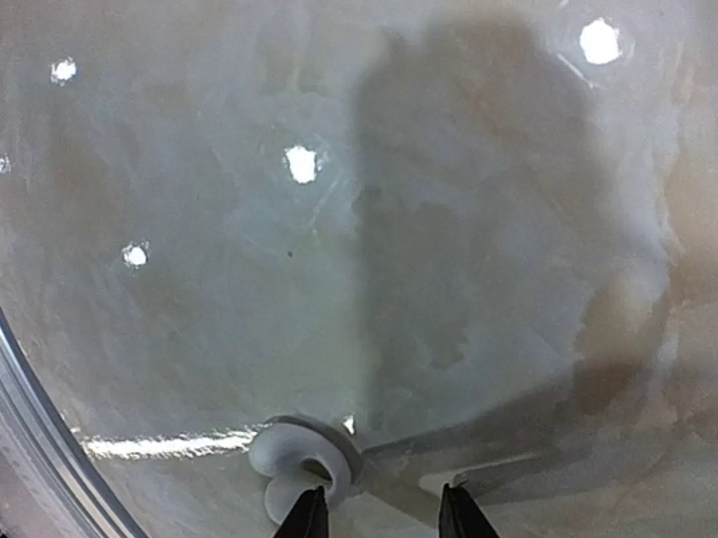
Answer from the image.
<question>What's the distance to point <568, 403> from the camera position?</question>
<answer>7.7 centimetres</answer>
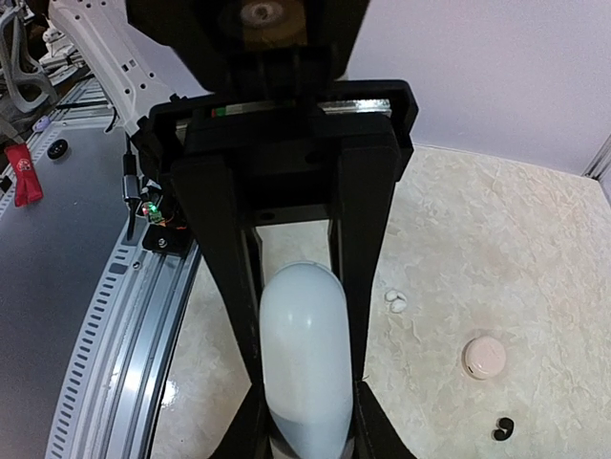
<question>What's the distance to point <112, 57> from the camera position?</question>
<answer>27.3 centimetres</answer>
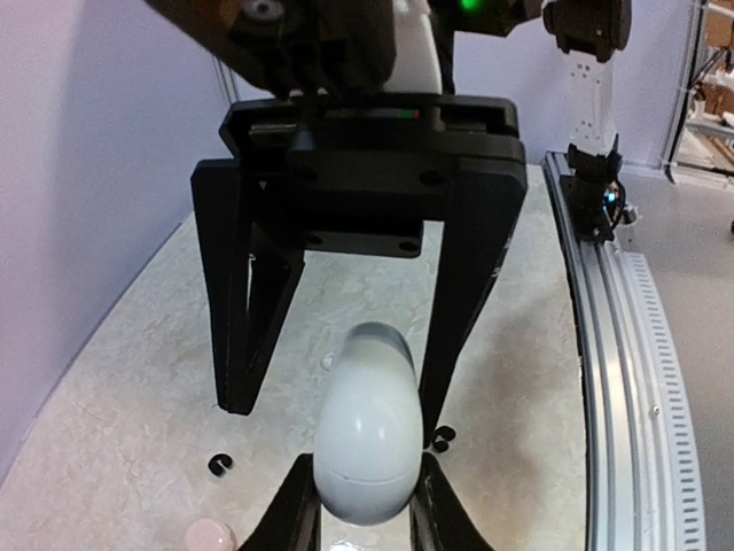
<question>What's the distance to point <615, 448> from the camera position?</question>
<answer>31.8 centimetres</answer>
